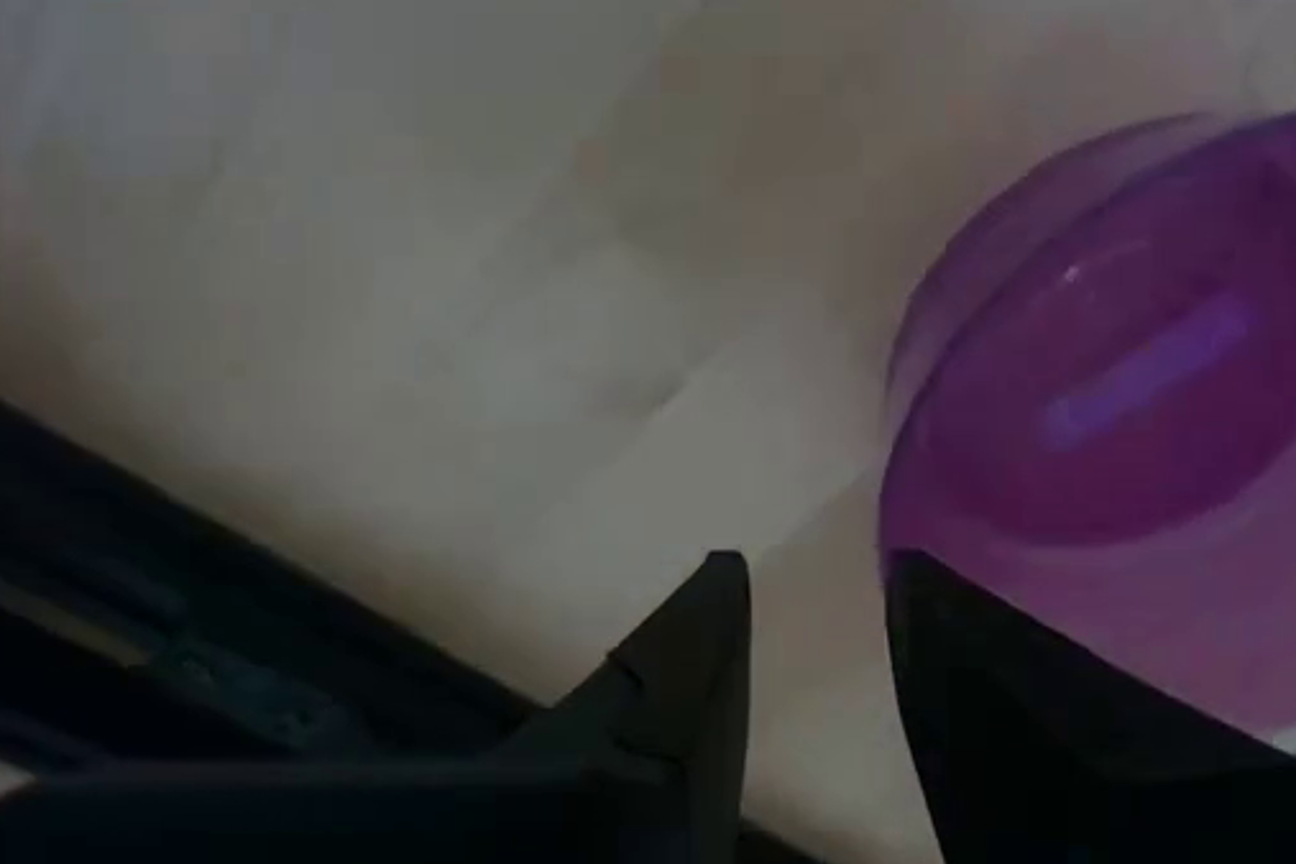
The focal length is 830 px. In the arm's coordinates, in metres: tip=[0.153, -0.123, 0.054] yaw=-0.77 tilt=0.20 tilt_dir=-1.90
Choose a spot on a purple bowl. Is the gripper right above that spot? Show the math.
Purple bowl: pixel (1228, 410)
Where the gripper would land: (772, 377)
Gap right in the picture ≈ 0.093 m
Gap up in the picture ≈ -0.009 m
Picture right, in the arm's axes = (cos(yaw), sin(yaw)) = (cos(-0.77), sin(-0.77)) = (0.718, -0.696)
Picture up, in the arm's axes = (-sin(yaw), cos(yaw)) = (0.696, 0.718)
Move = gap right × picture right + gap up × picture up = 0.093 × (0.718, -0.696) + (-0.009) × (0.696, 0.718) = (0.061, -0.071) m
Goal = tip + move = (0.153, -0.123) + (0.061, -0.071) = (0.214, -0.194) m
Distance to move = √(0.061² + (-0.071)²) = 0.094 m
Lined up (within 0.02 m)? 0.094 ≥ 0.02, so no
